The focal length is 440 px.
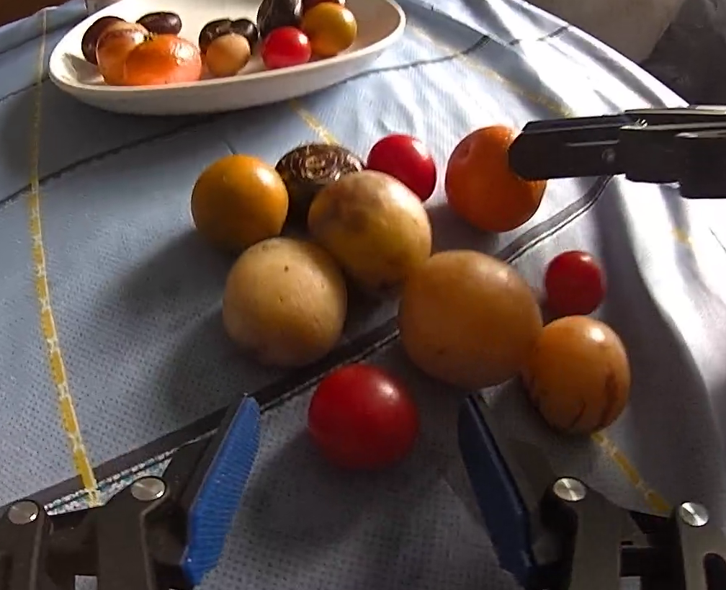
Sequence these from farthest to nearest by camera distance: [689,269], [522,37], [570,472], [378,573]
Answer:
[522,37]
[689,269]
[570,472]
[378,573]

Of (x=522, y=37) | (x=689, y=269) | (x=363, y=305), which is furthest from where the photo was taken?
(x=522, y=37)

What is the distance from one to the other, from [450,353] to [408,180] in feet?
0.277

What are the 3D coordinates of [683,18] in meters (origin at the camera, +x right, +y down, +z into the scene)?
(0.893, -0.765, 0.802)

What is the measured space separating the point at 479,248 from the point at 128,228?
155mm

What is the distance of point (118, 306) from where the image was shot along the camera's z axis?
0.501ft

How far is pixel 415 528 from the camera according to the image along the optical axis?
11.6 centimetres

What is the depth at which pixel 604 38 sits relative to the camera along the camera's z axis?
1.136m

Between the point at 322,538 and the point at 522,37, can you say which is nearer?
the point at 322,538

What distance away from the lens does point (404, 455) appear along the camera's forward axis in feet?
0.392

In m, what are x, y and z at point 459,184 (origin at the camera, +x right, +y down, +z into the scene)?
(0.040, -0.046, 0.179)

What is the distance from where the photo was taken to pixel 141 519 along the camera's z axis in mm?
62

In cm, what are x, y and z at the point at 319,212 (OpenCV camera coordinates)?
(-1.5, -2.7, 14.6)

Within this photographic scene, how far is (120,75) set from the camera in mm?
212

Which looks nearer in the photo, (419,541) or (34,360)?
(419,541)

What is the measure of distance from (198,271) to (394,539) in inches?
4.74

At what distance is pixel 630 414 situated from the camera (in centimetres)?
14.2

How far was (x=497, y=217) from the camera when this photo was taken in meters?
0.178

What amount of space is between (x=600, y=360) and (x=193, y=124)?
22.8cm

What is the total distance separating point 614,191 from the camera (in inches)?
8.47

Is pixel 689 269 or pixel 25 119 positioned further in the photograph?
pixel 25 119

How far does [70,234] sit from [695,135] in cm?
24.4

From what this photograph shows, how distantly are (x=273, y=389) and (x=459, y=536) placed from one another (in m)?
0.075
